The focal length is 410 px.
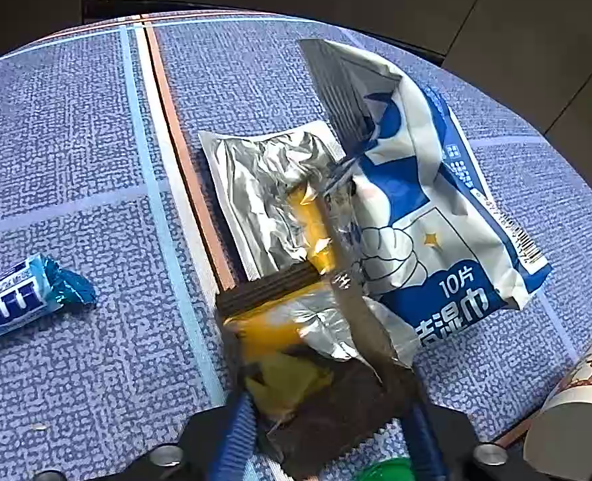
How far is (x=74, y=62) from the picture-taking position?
20.9 cm

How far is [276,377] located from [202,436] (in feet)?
0.082

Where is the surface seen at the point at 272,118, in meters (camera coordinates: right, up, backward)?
(-0.013, 0.064, -0.211)

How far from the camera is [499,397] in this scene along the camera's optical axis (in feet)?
0.481

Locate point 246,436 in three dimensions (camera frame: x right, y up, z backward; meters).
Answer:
(-0.014, -0.052, -0.101)

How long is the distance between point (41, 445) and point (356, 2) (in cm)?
71.2

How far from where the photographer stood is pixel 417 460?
0.084 m

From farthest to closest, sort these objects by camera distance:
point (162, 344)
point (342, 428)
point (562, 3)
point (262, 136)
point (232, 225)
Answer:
1. point (562, 3)
2. point (262, 136)
3. point (232, 225)
4. point (162, 344)
5. point (342, 428)

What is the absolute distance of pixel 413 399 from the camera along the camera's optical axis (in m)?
0.094

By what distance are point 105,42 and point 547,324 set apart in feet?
1.001

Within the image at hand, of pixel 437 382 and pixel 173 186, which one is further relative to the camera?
pixel 173 186

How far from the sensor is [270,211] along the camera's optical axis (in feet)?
0.527

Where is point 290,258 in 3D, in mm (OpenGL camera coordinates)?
(-2, -6, -152)

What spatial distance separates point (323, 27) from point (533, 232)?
0.213 m

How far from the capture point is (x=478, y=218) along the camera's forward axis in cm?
11.1

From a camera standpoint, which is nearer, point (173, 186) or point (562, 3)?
point (173, 186)

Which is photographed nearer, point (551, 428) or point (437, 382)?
point (551, 428)

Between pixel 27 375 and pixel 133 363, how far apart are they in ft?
0.131

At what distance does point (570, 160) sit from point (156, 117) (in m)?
1.051

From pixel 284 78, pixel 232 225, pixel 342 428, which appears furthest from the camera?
pixel 284 78

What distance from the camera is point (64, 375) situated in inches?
4.62

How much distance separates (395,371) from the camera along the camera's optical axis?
96mm

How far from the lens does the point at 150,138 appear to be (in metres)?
0.184
